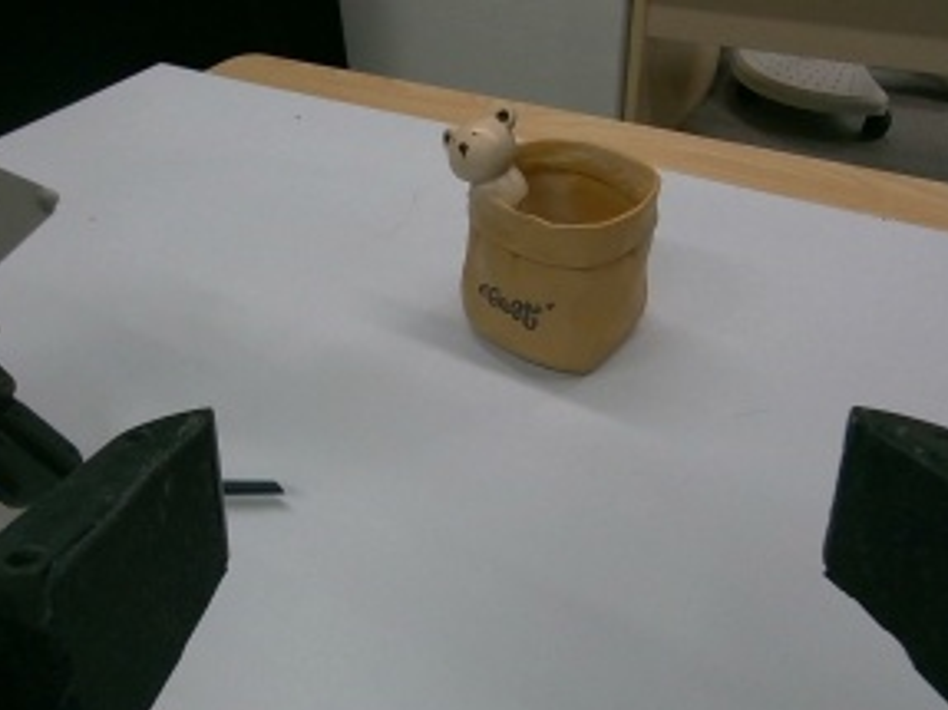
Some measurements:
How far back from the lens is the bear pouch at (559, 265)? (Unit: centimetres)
about 28.0 cm
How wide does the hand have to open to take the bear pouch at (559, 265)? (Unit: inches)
about 2.9 in
